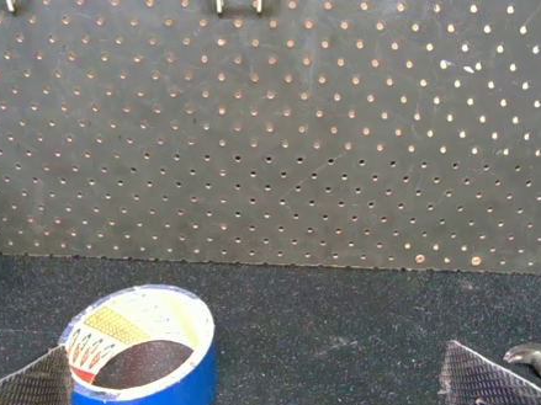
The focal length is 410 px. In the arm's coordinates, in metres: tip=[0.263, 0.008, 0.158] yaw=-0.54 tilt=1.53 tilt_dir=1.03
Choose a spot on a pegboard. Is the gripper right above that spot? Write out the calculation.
Pegboard: at (357, 148)
Where the gripper would land: below the picture
Error right in the picture ~ 0.077 m
Error up in the picture ~ 0.241 m
Picture right, in the arm's axes = (cos(yaw), sin(yaw)) = (cos(-0.54), sin(-0.54)) = (0.858, -0.514)
Picture up, in the arm's axes = (-sin(yaw), cos(yaw)) = (0.514, 0.858)
Move = error right * picture right + error up * picture up = 0.077 * (0.858, -0.514) + 0.241 * (0.514, 0.858) = (0.190, 0.167) m
Target = tip + move = (0.263, 0.008) + (0.190, 0.167) = (0.453, 0.175) m
Length of the move = sqrt(0.190**2 + 0.167**2) = 0.253 m
Lined up (within 0.02 m)? 0.253 >= 0.02, so no
